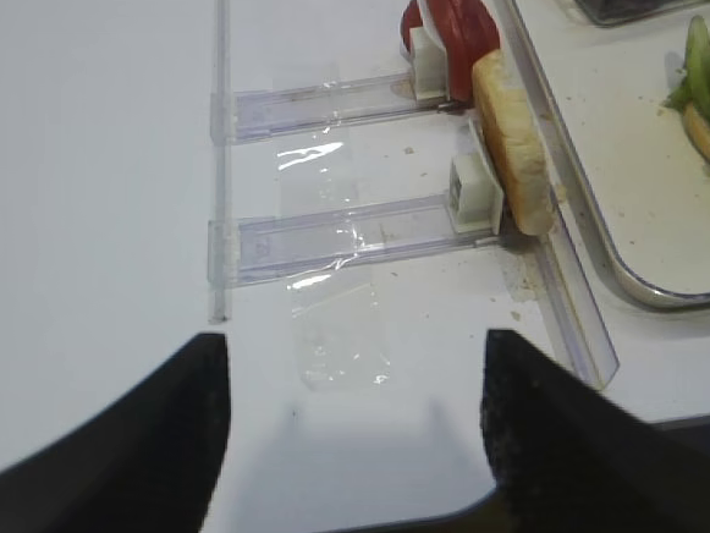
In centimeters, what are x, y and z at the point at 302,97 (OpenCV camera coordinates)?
(-4.0, -12.9, 44.9)

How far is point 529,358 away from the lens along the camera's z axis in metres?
0.104

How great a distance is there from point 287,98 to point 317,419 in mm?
247

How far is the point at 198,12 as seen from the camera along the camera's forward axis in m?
0.506

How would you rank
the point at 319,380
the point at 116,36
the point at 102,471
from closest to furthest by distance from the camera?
the point at 102,471 → the point at 319,380 → the point at 116,36

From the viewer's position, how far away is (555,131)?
0.393 m

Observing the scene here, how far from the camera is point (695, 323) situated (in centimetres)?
32.4

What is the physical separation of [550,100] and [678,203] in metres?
0.105

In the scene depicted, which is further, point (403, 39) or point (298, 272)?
point (403, 39)

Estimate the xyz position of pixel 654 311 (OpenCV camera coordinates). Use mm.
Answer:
(161, 24, 328)

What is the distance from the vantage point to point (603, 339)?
12.63 inches

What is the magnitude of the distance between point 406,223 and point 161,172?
178mm

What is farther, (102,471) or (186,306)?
(186,306)

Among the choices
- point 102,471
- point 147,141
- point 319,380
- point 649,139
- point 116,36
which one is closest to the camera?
point 102,471

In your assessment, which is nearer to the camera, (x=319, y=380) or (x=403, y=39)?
(x=319, y=380)

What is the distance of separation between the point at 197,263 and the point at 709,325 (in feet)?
0.968

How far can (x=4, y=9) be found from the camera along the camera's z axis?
0.529 metres

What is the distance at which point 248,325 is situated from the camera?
1.163 feet

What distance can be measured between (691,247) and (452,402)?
0.529ft

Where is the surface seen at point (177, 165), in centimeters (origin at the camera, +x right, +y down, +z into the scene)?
(-12.6, -7.2, 42.4)

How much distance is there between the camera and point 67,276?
0.383 m

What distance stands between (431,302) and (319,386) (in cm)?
8.1

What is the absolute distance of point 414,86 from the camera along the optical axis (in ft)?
1.377
